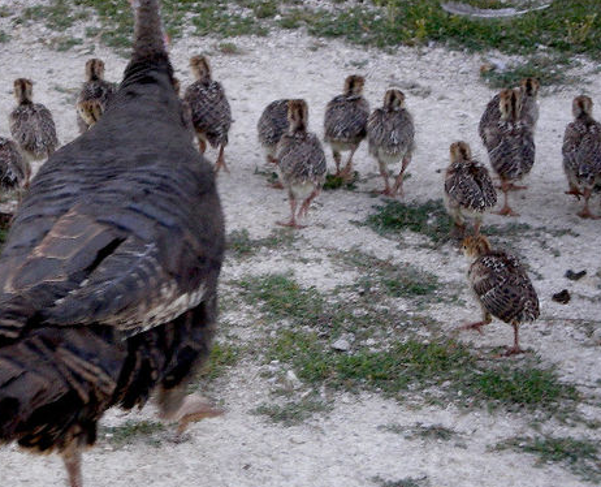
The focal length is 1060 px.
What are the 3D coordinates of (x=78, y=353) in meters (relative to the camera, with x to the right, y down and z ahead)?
(-0.78, 0.39, 3.73)

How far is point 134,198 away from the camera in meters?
4.53

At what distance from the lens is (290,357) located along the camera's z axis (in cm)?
601

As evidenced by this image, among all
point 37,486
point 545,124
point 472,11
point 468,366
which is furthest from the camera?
point 472,11

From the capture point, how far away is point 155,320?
4.18 metres

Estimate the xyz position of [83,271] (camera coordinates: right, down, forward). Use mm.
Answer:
(-815, 105, 3990)

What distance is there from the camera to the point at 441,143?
8853 mm

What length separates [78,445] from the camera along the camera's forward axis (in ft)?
13.6

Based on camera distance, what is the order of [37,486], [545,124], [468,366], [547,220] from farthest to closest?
[545,124], [547,220], [468,366], [37,486]

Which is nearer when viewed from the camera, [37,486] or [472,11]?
[37,486]

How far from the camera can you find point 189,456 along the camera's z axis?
5199 mm

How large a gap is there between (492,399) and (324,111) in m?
3.98

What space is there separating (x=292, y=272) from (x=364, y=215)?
3.62 ft

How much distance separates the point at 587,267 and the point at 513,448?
217cm

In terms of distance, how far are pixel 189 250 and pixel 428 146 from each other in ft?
15.2

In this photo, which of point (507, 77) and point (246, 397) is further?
point (507, 77)

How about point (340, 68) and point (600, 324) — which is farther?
point (340, 68)

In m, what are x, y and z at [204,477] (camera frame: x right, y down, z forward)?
(-0.46, 1.12, 5.04)

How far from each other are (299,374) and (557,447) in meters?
1.46

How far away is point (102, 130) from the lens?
219 inches

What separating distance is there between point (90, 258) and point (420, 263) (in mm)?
3453

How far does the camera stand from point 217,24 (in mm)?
10687

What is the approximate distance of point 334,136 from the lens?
322 inches
